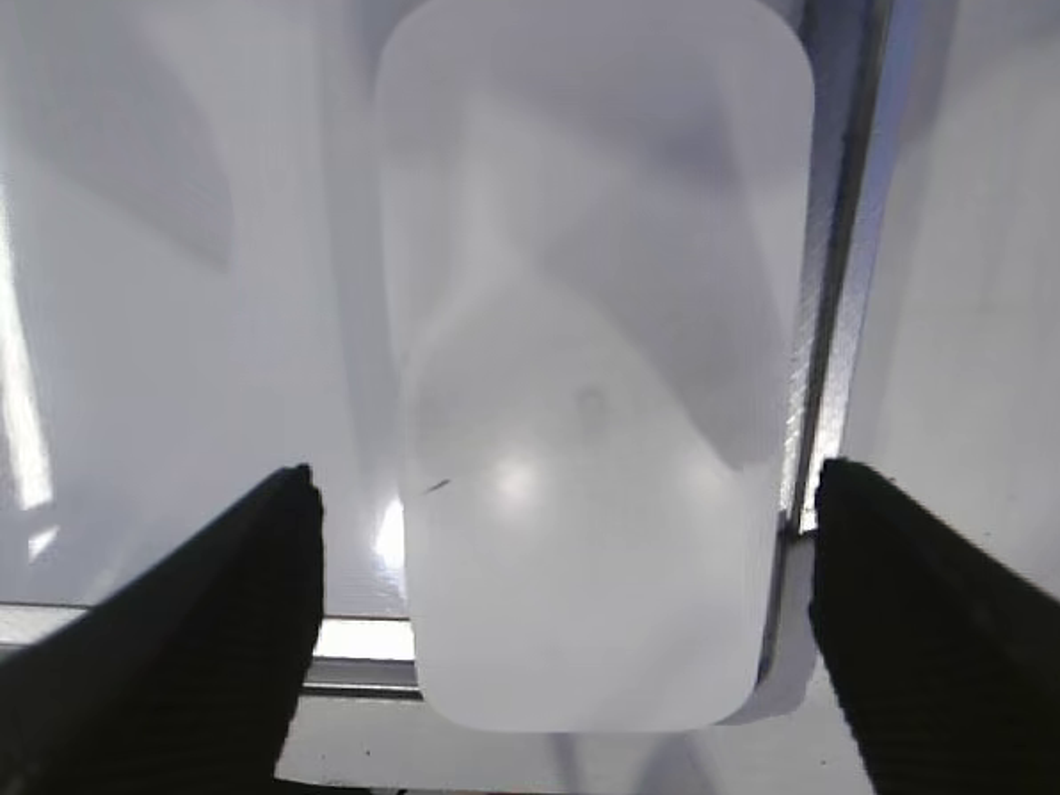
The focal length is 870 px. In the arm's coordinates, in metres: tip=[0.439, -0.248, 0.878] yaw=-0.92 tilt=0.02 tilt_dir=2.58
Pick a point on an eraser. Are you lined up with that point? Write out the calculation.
Eraser: at (596, 351)
Spot straight below the gripper: (565, 459)
Offset right in the picture ≈ 0.005 m
Offset up in the picture ≈ 0.018 m
Picture right, in the arm's axes = (cos(yaw), sin(yaw)) = (cos(-0.92), sin(-0.92)) = (0.606, -0.796)
Picture up, in the arm's axes = (-sin(yaw), cos(yaw)) = (0.796, 0.606)
Move = offset right · picture right + offset up · picture up = 0.005 · (0.606, -0.796) + 0.018 · (0.796, 0.606) = (0.017, 0.007) m
Goal = tip + move = (0.439, -0.248) + (0.017, 0.007) = (0.456, -0.241) m
Distance to move = √(0.017² + 0.007²) = 0.018 m
Lined up (within 0.02 m)? 0.018 < 0.02, so yes
